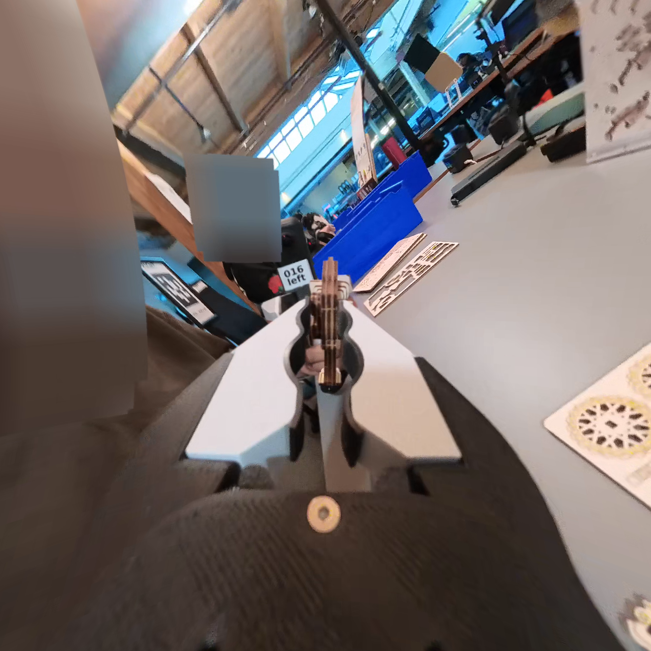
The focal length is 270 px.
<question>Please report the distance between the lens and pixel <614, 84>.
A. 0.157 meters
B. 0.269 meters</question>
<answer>B</answer>
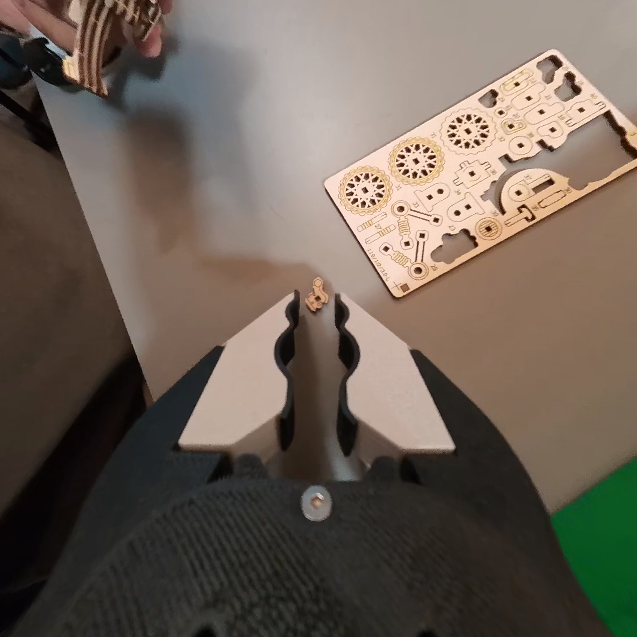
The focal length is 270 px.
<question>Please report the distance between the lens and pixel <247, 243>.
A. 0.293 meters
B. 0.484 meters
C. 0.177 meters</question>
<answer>C</answer>
